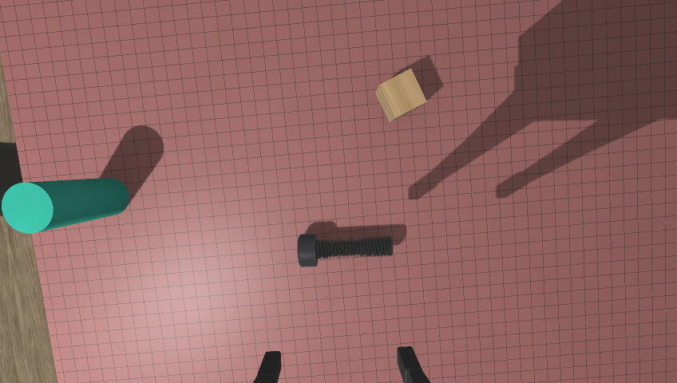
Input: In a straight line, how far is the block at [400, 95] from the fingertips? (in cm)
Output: Around 16.6 centimeters to the block at [400, 95].
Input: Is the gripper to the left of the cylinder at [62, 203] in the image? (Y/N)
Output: N
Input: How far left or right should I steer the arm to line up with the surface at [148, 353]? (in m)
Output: I'd say 0.155 meters to the left.
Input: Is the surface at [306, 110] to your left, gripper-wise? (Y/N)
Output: Y
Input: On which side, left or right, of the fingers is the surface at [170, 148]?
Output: Left, judging by the image.
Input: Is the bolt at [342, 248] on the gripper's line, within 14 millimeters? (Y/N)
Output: N
